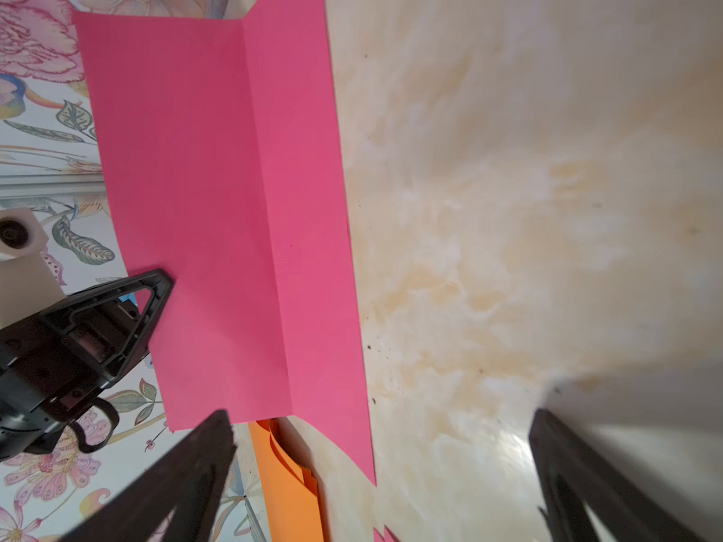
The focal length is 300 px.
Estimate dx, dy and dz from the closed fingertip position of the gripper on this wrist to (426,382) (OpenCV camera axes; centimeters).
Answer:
(2.3, -0.1, 3.8)

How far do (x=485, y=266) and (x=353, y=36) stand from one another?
0.362 feet

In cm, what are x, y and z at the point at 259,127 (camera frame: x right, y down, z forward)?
(-7.6, -10.0, 22.8)

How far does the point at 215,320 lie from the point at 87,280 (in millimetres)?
578

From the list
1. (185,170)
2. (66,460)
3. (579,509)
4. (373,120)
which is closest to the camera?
(579,509)

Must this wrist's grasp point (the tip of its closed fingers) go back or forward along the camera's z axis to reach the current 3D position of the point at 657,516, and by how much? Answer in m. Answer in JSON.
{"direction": "back", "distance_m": 0.040}

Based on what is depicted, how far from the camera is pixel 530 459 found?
99 millimetres

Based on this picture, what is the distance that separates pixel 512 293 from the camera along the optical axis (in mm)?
93

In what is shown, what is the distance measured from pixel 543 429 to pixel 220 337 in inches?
9.11

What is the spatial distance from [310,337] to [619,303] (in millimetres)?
189

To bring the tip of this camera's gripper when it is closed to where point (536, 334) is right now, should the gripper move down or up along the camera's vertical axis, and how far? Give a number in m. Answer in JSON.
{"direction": "up", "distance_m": 0.030}

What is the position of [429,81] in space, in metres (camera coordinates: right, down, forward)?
(0.024, -0.062, 0.103)

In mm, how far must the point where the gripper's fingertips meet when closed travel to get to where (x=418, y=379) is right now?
47

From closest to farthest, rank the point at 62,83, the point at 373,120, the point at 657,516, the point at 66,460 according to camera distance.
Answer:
1. the point at 657,516
2. the point at 373,120
3. the point at 62,83
4. the point at 66,460

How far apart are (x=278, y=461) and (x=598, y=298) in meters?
0.33

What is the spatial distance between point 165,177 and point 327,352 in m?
0.16

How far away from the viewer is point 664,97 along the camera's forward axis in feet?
0.19

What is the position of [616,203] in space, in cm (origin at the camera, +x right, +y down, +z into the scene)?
(6.0, -1.5, 6.7)

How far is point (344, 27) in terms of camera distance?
0.14 m

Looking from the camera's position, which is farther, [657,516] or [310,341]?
[310,341]

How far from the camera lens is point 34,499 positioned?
60.5 cm

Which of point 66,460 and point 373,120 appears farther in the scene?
point 66,460

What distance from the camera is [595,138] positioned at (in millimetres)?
68

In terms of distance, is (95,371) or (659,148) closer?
(659,148)

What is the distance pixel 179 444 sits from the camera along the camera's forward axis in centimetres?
8.3

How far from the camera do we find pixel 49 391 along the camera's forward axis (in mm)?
207

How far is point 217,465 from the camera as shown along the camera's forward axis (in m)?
0.09
